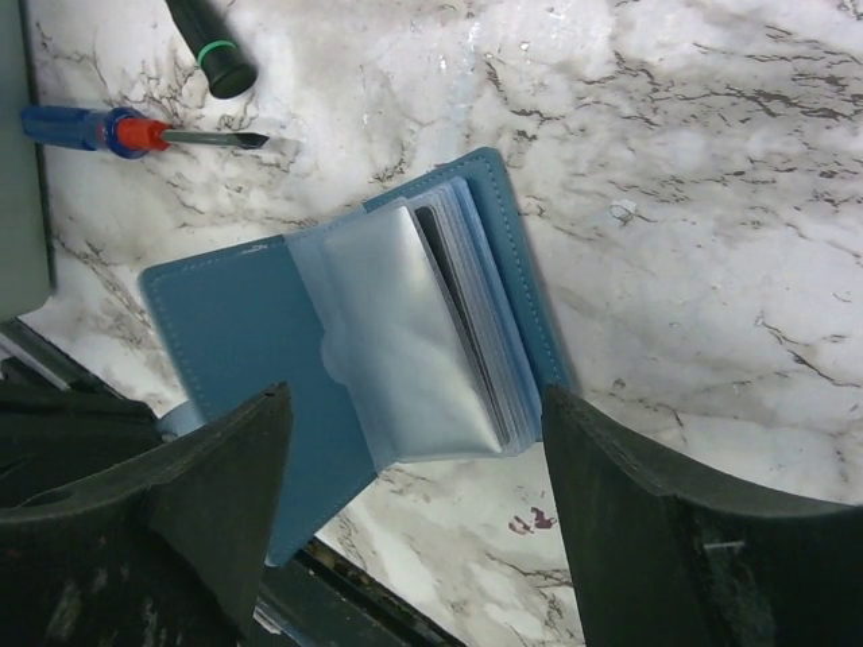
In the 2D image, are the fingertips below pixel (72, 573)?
no
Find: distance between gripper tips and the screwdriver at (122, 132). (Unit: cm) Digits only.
20.2
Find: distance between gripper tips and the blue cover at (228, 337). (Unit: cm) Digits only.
7.1
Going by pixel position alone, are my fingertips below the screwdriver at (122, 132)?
yes
